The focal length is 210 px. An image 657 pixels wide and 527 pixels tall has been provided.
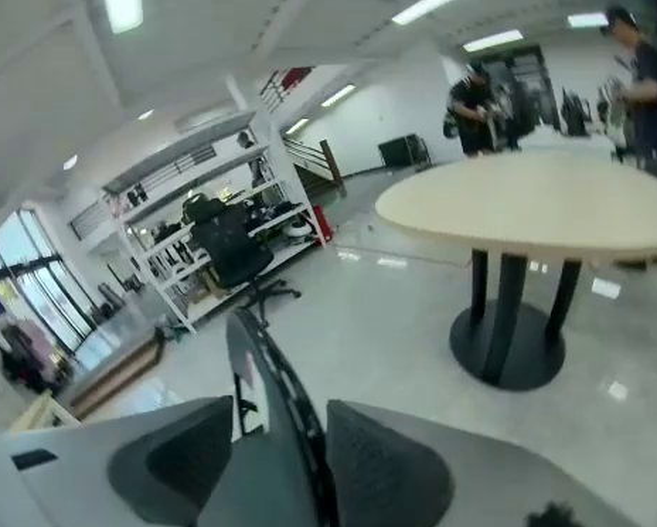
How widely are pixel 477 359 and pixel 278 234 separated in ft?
8.942

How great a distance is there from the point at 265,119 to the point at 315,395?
2.834 meters

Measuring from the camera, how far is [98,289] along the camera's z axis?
459.5 cm

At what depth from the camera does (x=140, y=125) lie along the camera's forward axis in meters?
4.884

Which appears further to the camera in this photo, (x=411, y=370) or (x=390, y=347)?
(x=390, y=347)

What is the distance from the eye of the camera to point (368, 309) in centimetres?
154.5

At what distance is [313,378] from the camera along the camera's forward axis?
3.733 feet

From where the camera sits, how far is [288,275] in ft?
8.097

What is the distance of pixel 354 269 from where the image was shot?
2.101 meters

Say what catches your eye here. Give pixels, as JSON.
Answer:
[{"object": "chair", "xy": [258, 524]}]

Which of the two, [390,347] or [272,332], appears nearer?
[390,347]

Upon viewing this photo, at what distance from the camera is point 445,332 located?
1.153m

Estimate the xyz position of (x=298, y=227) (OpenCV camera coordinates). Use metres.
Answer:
(-0.387, -0.478, 2.798)

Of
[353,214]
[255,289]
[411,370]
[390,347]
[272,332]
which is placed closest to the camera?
[411,370]

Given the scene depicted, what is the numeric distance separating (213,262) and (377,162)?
5297 mm

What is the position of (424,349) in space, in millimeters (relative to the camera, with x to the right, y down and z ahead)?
(537, 448, 1099)

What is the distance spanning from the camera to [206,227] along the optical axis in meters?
1.864

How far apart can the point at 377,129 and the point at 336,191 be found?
1.916m
